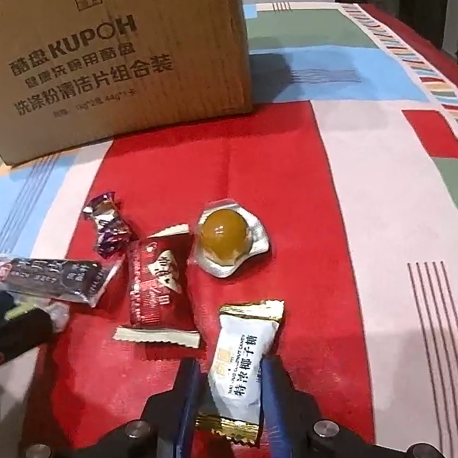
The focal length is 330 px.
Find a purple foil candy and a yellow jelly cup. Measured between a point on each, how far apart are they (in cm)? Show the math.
Purple foil candy: at (109, 228), depth ≈ 16.2 cm
Yellow jelly cup: at (224, 234), depth ≈ 15.3 cm
Difference across the image ≈ 5.9 cm
Depth difference = 16.2 - 15.3 = 0.9 cm
Total distance = √(difference across the image² + depth difference²) = √(5.9² + 0.9²) = 6.0 cm
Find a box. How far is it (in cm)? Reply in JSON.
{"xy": [112, 61], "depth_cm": 17.9}
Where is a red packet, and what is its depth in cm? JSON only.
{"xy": [156, 290], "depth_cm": 13.6}
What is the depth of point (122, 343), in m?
0.146
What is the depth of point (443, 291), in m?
0.132
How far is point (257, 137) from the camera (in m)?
0.209
